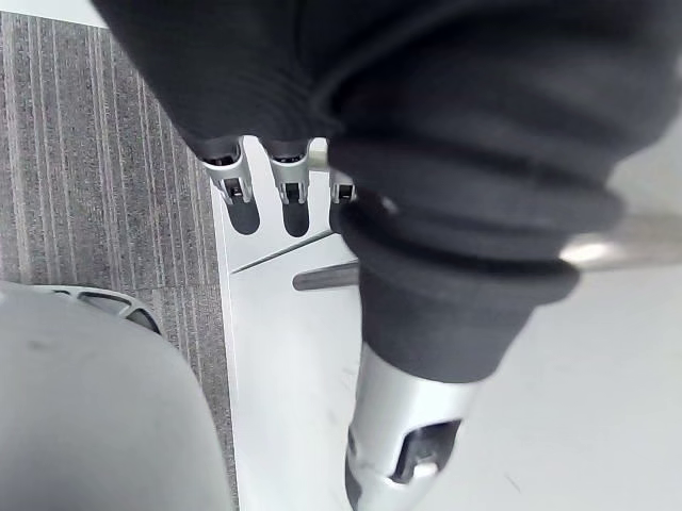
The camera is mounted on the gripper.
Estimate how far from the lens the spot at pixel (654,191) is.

Looks like 9.2 cm.

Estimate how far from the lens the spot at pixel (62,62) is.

Looks like 48.2 cm.

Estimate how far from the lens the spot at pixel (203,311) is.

Looks like 57.3 cm.

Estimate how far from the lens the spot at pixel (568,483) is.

Looks like 12.0 cm.

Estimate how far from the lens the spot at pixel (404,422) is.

Looks like 6.7 cm.

